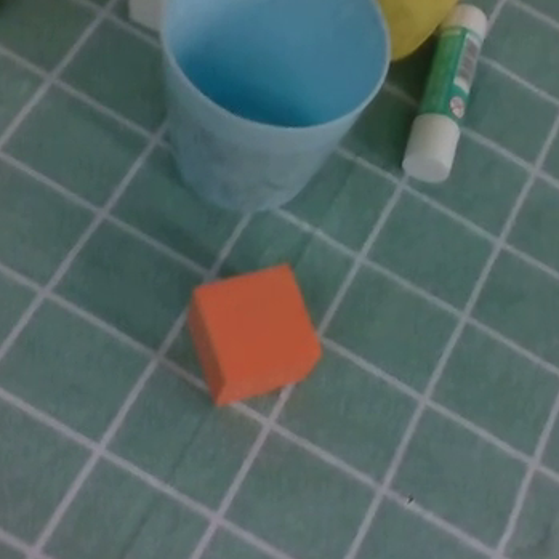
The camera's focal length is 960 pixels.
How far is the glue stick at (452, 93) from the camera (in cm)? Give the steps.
Physical span ≈ 1.9 cm
Edges: (427, 87), (469, 98)
Span in the image = √((469 − 427)² + (98 − 87)²) = 43 px
Distance = focal length × physical span ÷ span in the image = 960 × 1.9 ÷ 43 = 42.4 cm
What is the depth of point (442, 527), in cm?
36.5
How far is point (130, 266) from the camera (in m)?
0.38
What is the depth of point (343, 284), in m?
0.39
